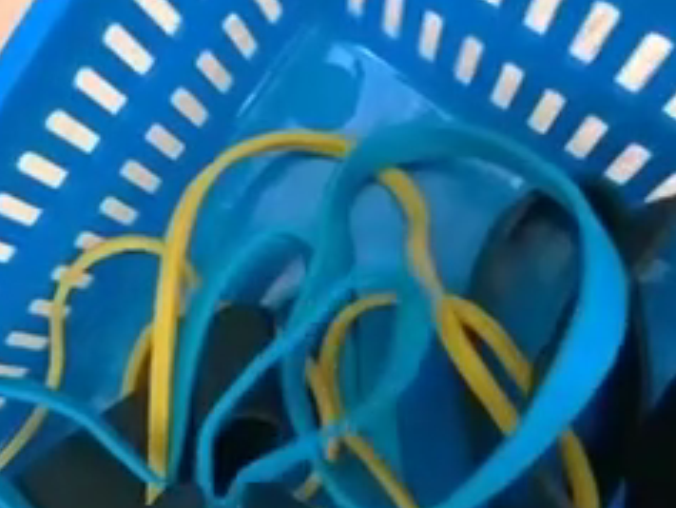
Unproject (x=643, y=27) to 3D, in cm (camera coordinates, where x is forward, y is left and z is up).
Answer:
(11.9, -3.4, 2.5)

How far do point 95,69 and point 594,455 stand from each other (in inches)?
3.52

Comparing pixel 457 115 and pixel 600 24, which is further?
pixel 457 115

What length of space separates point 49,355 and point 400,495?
2.57 inches

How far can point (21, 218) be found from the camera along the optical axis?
139 millimetres

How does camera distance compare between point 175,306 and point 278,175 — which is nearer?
point 175,306

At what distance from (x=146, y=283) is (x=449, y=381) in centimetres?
5.5

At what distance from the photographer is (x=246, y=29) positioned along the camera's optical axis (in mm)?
157

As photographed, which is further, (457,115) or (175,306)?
(457,115)

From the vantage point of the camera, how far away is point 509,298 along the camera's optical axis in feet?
0.503

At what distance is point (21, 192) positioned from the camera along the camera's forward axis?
129mm

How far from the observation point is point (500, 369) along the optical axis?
145 mm

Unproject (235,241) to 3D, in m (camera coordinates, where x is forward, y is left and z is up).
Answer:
(0.163, 0.018, 0.002)

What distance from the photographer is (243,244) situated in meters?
0.156

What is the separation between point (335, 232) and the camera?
15.7cm

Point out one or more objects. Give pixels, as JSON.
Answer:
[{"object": "blue basket", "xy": [152, 272]}, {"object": "blue rubber band", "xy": [463, 204]}]

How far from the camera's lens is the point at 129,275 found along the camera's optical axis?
0.163 m
